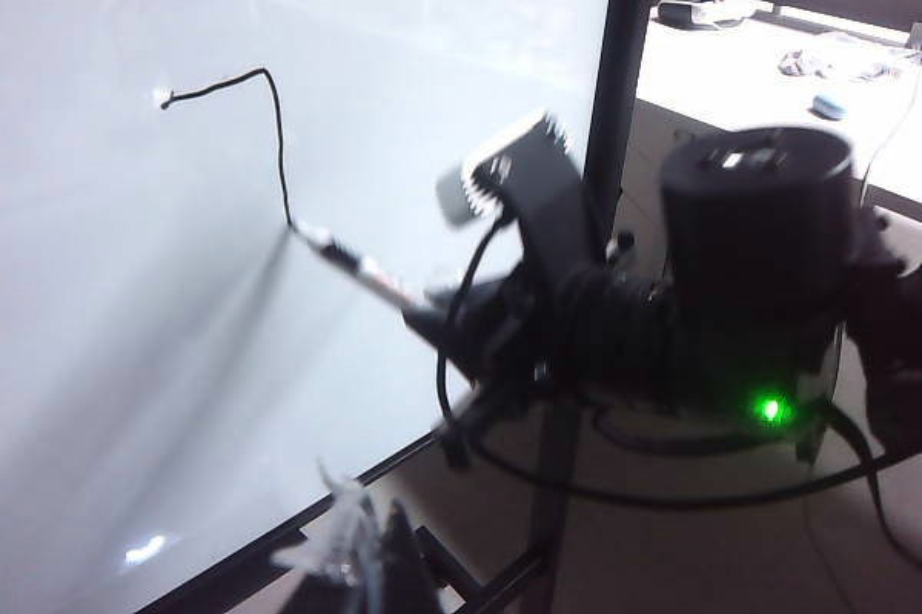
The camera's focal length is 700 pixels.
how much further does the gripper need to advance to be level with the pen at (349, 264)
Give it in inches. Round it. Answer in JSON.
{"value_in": 11}
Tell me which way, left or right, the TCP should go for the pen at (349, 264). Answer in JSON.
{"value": "left"}
